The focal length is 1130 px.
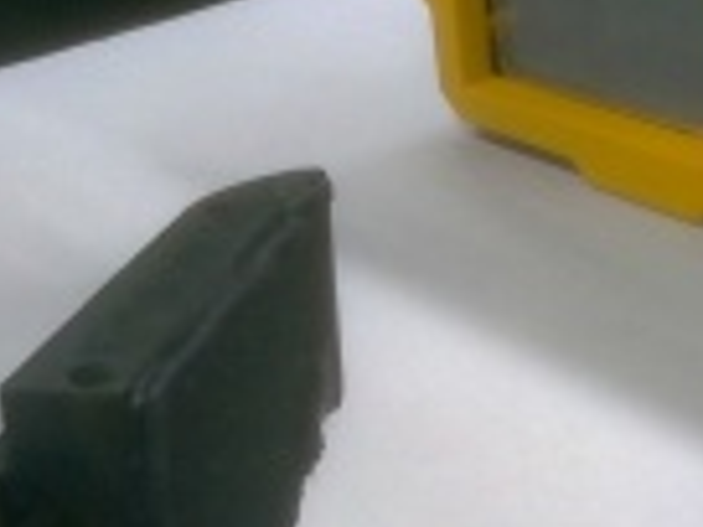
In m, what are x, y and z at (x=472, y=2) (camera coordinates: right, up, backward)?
(0.045, 0.097, -0.414)

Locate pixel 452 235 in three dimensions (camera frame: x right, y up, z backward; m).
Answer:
(0.034, 0.009, -0.376)

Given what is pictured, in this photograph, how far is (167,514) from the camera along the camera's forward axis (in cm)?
6.8

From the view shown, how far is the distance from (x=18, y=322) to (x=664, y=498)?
0.21 m

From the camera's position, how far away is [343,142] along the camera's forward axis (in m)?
0.45

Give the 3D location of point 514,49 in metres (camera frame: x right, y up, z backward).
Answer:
(0.061, 0.081, -0.417)

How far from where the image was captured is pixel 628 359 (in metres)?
0.30

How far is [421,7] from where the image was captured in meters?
0.58

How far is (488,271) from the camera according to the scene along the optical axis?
35.3 cm

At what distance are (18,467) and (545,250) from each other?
30.0cm

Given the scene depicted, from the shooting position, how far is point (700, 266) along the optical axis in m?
0.34

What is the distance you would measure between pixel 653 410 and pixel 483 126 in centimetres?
17.1

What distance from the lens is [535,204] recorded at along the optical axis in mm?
385

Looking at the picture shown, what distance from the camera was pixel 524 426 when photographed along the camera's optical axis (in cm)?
28.8

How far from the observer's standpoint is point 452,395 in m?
0.30
